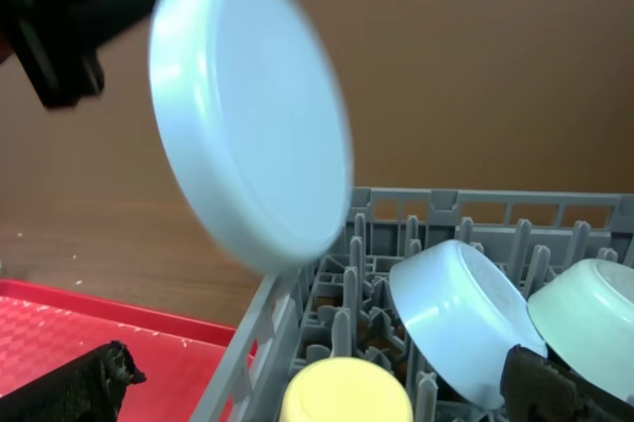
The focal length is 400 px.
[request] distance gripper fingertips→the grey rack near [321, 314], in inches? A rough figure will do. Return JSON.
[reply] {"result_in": 11}
